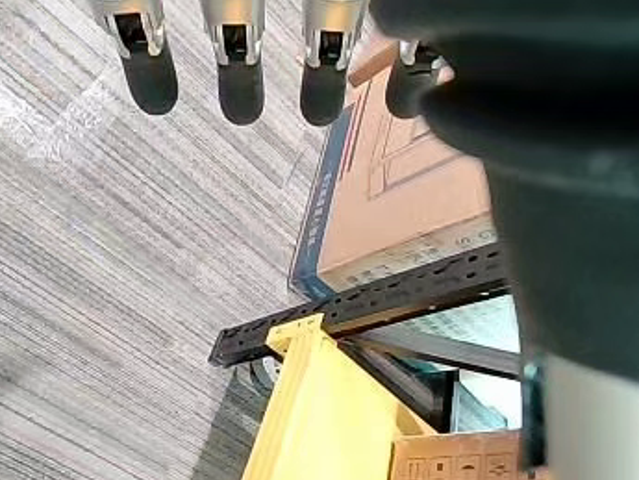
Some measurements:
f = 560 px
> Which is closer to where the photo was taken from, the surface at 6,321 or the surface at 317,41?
It looks like the surface at 317,41 is nearer.
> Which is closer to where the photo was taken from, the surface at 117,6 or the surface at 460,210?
It looks like the surface at 117,6 is nearer.
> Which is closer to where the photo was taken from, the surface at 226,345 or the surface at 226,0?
It looks like the surface at 226,0 is nearer.
